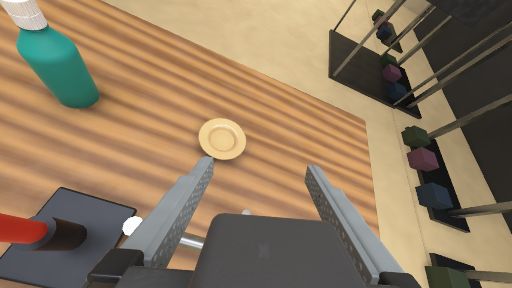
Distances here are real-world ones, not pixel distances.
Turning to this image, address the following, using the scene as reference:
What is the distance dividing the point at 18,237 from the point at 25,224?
0.01 meters

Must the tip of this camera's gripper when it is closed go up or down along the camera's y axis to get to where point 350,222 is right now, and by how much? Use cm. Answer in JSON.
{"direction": "down", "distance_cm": 1.7}

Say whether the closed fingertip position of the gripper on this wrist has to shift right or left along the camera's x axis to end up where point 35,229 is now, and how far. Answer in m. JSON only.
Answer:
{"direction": "left", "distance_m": 0.227}

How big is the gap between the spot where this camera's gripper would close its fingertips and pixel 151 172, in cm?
28.6

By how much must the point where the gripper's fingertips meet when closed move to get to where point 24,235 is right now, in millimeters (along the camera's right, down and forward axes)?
(-225, 65, 15)

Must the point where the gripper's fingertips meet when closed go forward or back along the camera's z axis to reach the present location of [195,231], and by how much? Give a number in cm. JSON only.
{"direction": "forward", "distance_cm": 17.6}

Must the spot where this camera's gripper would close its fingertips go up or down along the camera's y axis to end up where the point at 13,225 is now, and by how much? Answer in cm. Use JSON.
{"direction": "down", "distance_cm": 4.9}

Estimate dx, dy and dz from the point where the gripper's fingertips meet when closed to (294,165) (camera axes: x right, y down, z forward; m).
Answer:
(0.095, 0.032, 0.316)

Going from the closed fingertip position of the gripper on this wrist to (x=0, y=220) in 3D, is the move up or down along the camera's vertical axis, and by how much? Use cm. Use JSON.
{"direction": "down", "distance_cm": 4.0}

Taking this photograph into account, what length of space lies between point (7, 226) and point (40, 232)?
4.7 cm

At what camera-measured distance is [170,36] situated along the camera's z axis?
0.56m

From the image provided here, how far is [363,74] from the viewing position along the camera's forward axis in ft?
8.40

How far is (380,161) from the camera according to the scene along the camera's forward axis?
6.225 feet

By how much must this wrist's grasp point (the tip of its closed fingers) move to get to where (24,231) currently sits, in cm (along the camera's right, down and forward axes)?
(-22.2, 6.0, 1.2)

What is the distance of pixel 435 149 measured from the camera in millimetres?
2262

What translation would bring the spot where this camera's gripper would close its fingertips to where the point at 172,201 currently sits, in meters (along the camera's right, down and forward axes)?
(-0.047, 0.008, -0.067)

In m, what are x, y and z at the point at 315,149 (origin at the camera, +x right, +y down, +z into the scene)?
(0.167, 0.015, 0.532)

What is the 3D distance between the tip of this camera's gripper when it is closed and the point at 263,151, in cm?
30.5

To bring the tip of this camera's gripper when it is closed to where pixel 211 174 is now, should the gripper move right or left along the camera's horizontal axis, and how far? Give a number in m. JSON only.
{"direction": "left", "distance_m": 0.041}
